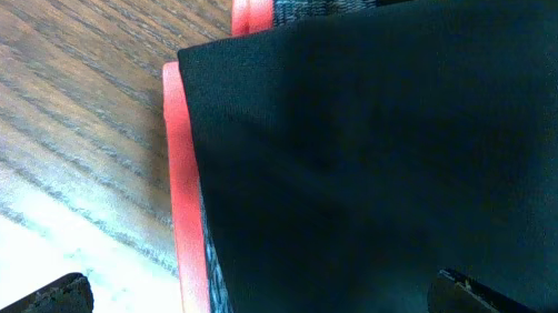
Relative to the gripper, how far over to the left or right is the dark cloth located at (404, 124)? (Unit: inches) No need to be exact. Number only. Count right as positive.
2
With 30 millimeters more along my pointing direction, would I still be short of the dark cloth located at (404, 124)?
yes
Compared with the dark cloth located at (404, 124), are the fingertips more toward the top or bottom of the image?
bottom
